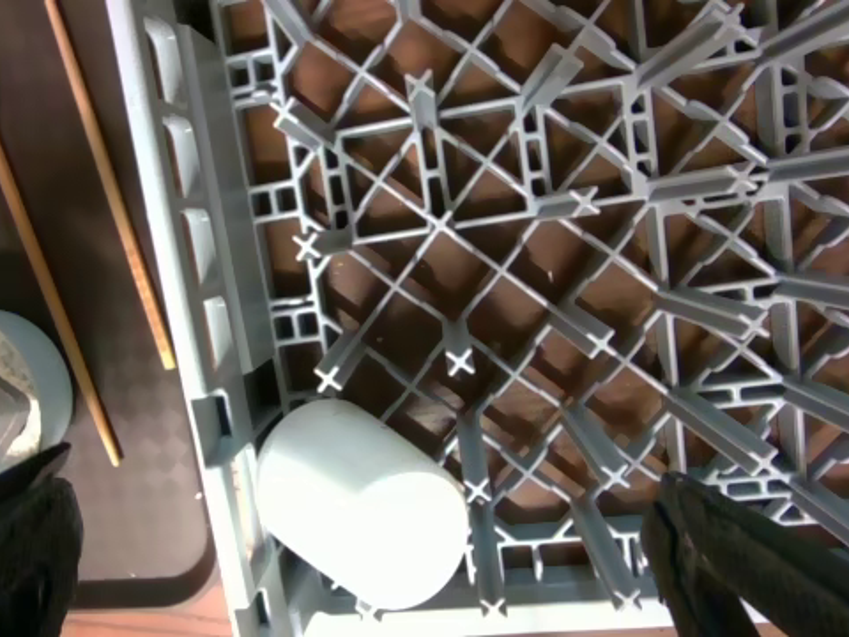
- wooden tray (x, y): Not in this picture
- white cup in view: Yes
